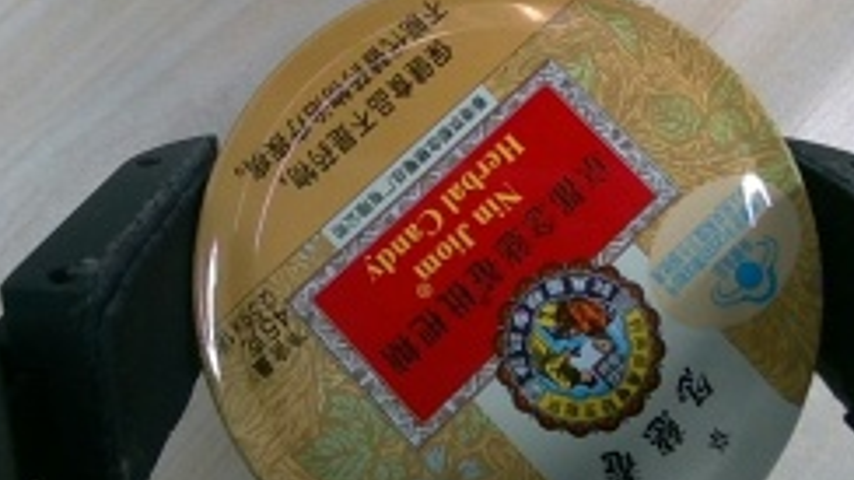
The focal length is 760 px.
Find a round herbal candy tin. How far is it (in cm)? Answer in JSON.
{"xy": [505, 292], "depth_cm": 7.7}
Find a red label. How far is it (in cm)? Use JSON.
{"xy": [544, 197], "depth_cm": 7.9}
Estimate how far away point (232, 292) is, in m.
0.078
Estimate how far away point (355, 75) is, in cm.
8.1
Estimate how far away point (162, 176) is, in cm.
8.4
